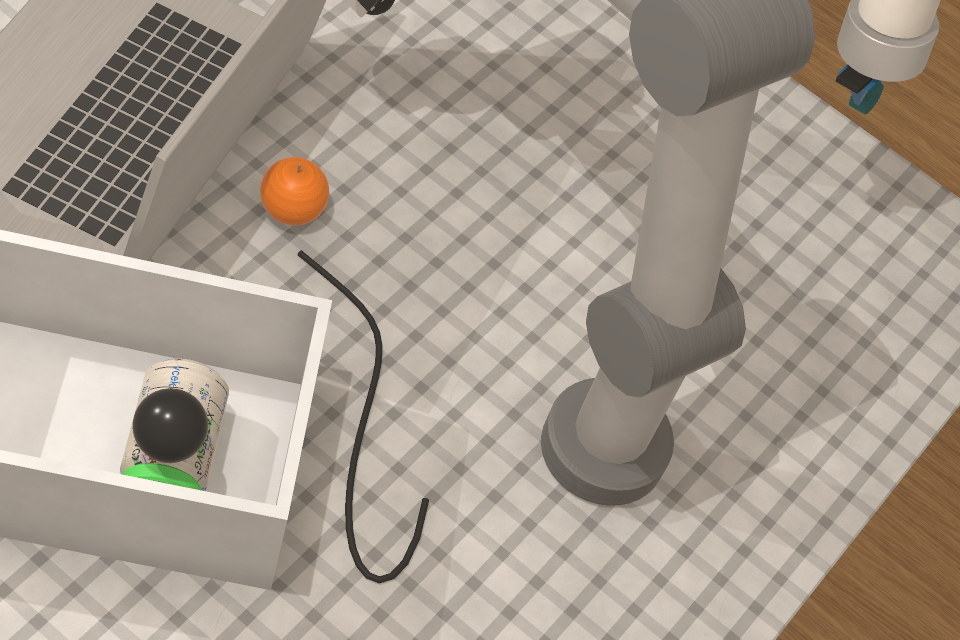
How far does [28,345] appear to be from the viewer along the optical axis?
1.54 meters

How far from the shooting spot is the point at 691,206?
1303 mm

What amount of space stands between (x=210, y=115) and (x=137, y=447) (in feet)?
0.88

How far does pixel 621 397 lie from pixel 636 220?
12.30 inches

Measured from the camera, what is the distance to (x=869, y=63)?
5.173ft

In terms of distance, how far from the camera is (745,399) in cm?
165.1

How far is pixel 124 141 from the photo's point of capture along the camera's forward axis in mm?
1658

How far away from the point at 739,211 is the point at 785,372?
18.0 cm

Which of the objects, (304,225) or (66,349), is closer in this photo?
(66,349)

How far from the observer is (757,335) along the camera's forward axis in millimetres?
1693

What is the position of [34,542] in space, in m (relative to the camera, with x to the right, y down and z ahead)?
(-0.345, 0.172, 1.442)

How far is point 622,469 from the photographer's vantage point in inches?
60.79

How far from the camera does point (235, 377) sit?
1.56m

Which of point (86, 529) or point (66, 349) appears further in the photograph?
point (66, 349)

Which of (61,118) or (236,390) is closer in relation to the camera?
(236,390)

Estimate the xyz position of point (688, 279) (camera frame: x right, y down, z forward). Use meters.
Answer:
(0.152, -0.029, 1.353)

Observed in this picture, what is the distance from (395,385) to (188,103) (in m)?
0.34
